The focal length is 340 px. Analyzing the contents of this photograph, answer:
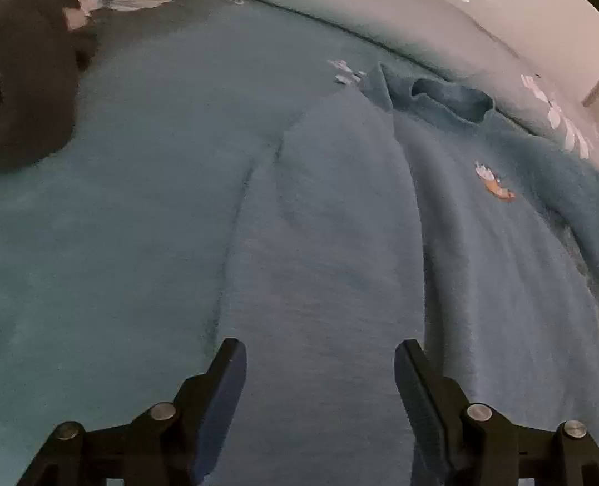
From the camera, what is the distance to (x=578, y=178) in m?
0.30

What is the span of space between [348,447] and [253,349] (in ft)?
0.21

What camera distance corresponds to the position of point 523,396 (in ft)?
0.57

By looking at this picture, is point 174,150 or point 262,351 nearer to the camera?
point 262,351

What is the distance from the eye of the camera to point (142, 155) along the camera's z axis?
19.9 centimetres

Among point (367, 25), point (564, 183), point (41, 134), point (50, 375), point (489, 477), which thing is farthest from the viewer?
point (367, 25)

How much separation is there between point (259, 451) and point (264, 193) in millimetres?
146

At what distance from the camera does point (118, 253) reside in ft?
0.51

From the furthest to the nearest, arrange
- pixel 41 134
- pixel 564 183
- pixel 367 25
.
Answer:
pixel 367 25 → pixel 564 183 → pixel 41 134

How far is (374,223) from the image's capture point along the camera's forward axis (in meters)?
0.21

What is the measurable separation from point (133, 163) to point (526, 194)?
40.0cm

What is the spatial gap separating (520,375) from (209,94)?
1.047ft

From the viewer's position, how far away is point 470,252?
9.13 inches

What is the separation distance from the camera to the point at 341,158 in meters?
0.24

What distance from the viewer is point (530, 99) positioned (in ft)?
1.51

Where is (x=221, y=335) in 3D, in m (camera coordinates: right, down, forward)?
(-0.036, 0.042, 0.150)

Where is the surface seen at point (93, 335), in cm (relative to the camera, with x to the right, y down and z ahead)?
(-9.3, 4.0, 13.0)

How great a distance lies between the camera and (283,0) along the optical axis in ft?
1.46

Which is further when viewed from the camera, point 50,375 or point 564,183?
point 564,183

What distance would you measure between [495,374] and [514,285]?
0.284ft

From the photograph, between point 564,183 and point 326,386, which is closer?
point 326,386

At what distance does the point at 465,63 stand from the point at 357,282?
47.8cm

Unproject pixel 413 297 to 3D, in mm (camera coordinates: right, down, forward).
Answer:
(67, 32, 192)
